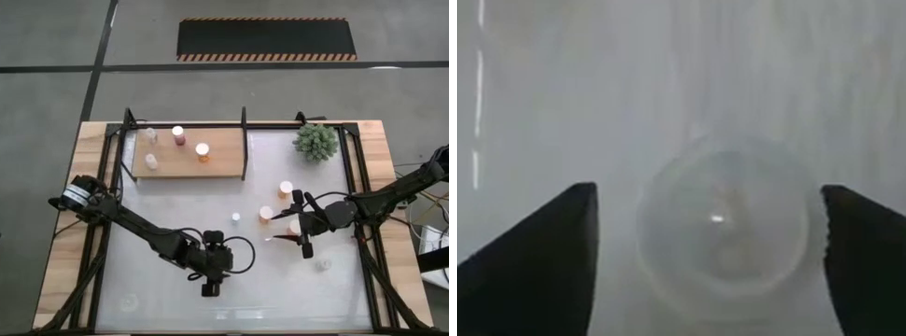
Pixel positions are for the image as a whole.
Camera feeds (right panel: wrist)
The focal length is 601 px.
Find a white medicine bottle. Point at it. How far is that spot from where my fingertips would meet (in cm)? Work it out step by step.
Where the fingertips would meet: at (712, 209), depth ≈ 11.0 cm
White medicine bottle: at (725, 233), depth ≈ 18.2 cm
Ahead = object depth - fingertip depth = 18.2 - 11.0 = 7.2 cm
Right of the fingertips ≈ 1.1 cm
Down from the fingertips ≈ 2.0 cm
Straight-line distance = sqrt(ahead^2 + right^2 + down^2) = sqrt(7.2^2 + 1.1^2 + 2.0^2) = 7.6 cm
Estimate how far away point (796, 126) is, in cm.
19.4
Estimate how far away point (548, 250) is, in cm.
7.7
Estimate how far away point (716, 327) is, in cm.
17.3
